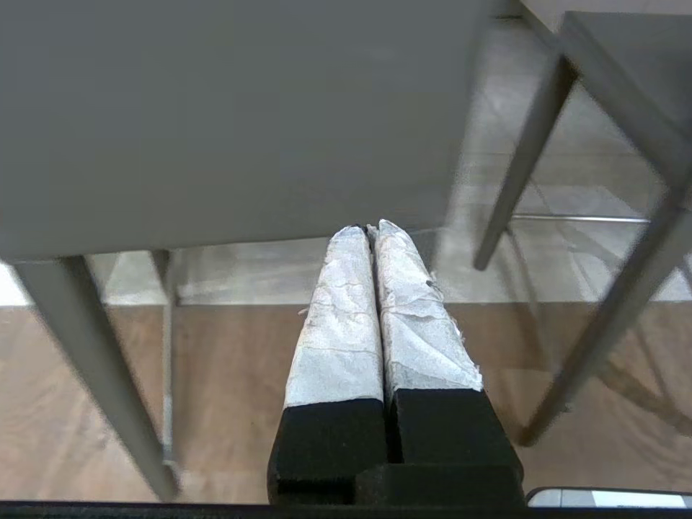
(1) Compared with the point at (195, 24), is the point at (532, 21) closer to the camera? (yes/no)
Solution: No
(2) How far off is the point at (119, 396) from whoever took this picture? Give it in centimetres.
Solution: 50
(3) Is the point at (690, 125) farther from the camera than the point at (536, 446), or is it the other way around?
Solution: point at (536, 446)
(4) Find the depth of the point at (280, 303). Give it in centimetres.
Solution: 98
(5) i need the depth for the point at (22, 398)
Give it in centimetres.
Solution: 81
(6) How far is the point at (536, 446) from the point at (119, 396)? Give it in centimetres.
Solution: 67
